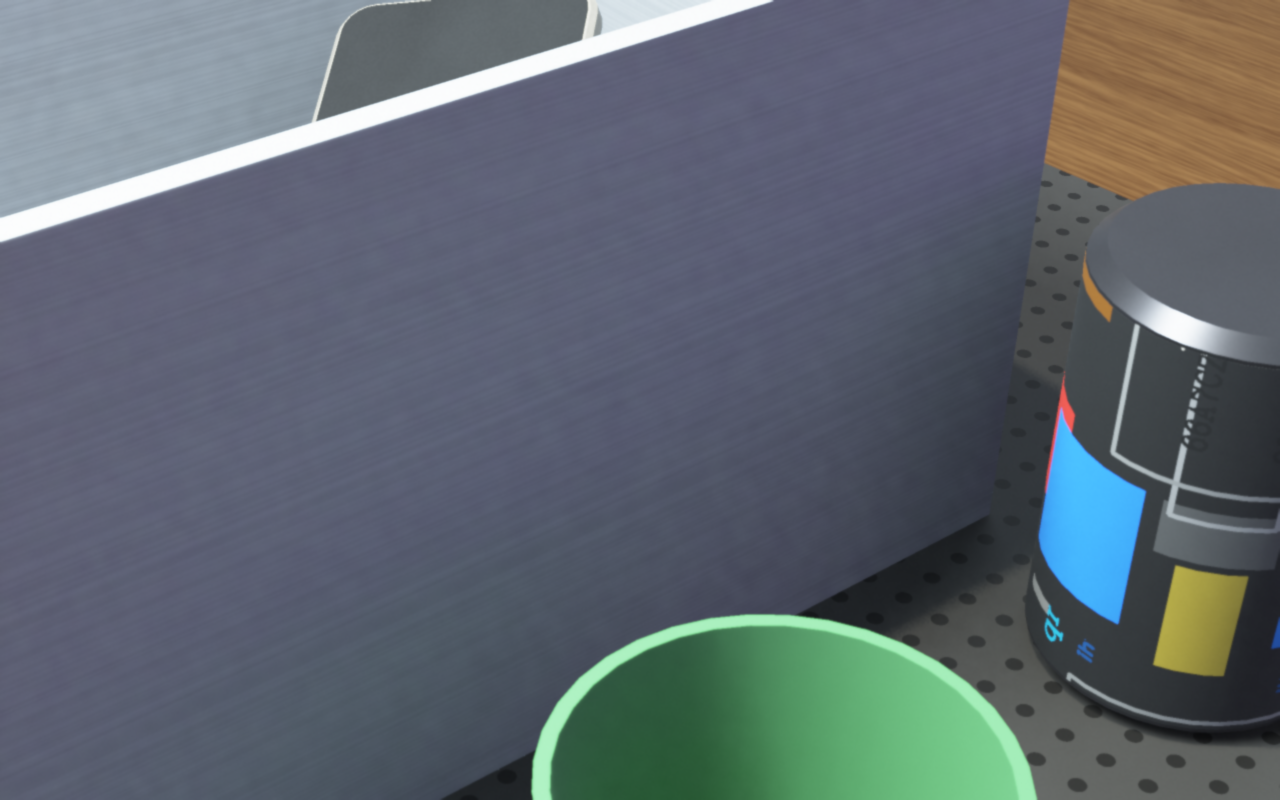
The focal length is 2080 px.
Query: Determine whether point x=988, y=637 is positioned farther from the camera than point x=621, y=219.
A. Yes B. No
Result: A.
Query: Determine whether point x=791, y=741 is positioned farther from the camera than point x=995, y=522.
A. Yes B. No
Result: B.
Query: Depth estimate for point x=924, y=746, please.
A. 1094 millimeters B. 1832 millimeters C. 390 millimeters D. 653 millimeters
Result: C.
